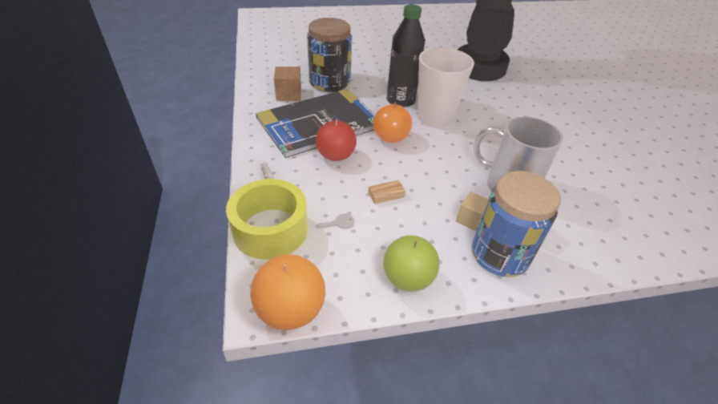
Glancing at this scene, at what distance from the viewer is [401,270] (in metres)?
0.473

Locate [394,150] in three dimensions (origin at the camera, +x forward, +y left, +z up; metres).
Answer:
(0.707, -0.060, 0.087)

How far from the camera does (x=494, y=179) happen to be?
24.89 inches

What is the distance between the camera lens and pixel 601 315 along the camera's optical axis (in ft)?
3.962

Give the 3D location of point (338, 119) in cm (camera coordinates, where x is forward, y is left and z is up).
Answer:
(74.5, 3.6, 14.7)

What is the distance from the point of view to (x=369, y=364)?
1.076 meters

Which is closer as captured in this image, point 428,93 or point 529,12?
point 428,93

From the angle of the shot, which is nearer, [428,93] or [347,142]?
[347,142]

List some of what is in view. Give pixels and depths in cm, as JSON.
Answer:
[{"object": "mug", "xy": [518, 151], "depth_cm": 57.2}, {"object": "cube", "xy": [471, 211], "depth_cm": 56.8}, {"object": "book", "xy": [309, 116], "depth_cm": 74.6}]

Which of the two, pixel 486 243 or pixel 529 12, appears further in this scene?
pixel 529 12

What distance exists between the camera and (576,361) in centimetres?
110.7

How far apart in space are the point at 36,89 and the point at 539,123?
883 millimetres

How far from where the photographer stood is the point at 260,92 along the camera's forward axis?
818 mm

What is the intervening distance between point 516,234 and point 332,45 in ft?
1.592

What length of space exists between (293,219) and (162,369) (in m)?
0.771

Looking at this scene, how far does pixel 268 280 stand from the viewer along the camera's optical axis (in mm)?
428

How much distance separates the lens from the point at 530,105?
828 mm

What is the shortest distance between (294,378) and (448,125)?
71.7 centimetres
